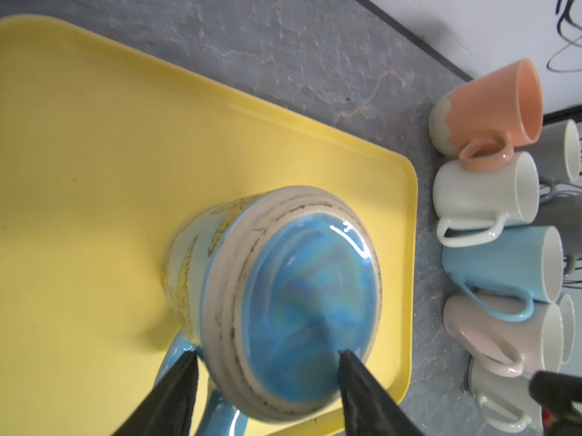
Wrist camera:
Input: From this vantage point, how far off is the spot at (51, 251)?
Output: Roughly 12.7 centimetres
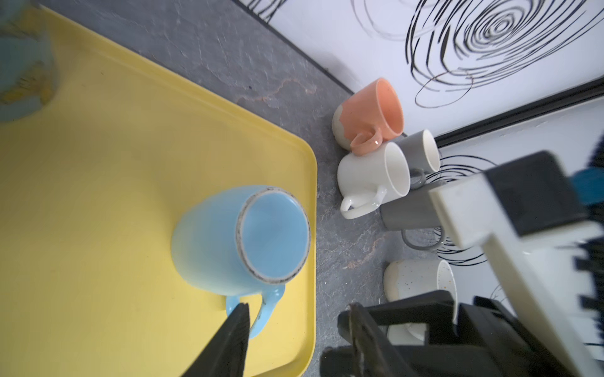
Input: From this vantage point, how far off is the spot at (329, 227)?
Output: Roughly 32.5 centimetres
